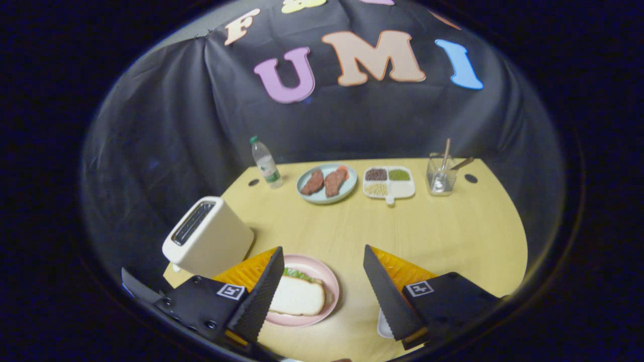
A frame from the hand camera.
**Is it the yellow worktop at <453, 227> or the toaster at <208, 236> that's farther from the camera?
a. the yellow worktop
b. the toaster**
a

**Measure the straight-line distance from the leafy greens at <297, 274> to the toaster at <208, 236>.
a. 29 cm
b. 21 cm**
b

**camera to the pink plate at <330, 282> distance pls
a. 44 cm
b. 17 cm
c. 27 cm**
c

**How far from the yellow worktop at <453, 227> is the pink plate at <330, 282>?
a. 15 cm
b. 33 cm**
b

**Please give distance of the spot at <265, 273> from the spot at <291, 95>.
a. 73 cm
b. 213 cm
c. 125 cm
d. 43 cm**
a

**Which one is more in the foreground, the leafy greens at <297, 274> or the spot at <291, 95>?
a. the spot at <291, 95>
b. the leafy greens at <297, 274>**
b

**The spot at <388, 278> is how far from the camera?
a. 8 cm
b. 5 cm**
a

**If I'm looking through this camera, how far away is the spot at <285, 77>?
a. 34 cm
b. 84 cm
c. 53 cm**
c

